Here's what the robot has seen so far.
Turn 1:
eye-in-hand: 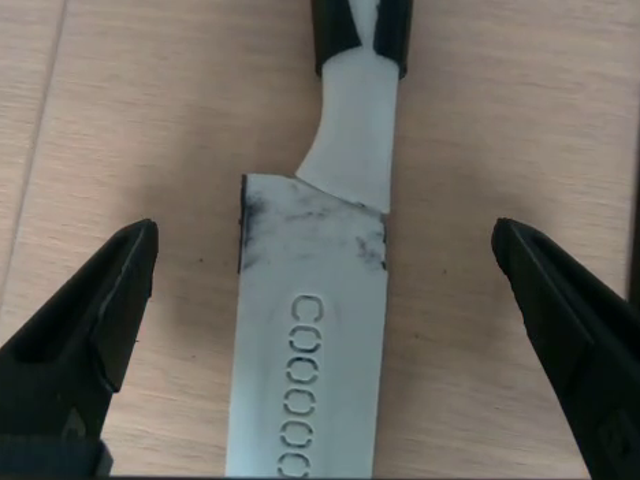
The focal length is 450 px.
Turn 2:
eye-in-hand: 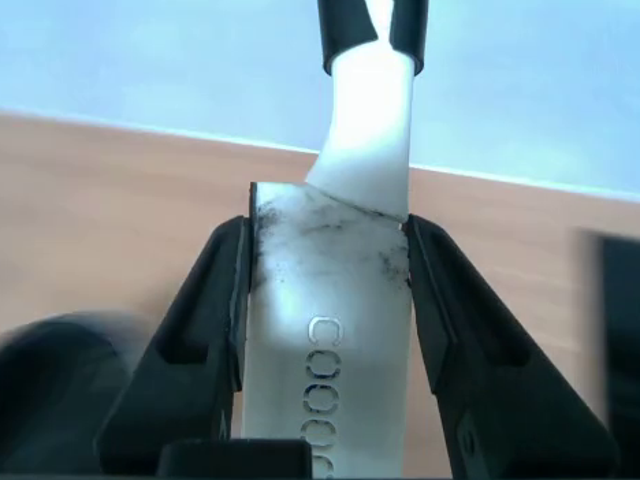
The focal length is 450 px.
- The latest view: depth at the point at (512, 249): 57 cm
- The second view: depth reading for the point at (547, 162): 57 cm
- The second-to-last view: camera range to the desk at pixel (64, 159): 17 cm
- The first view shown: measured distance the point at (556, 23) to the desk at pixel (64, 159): 20 cm
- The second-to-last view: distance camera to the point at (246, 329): 14 cm
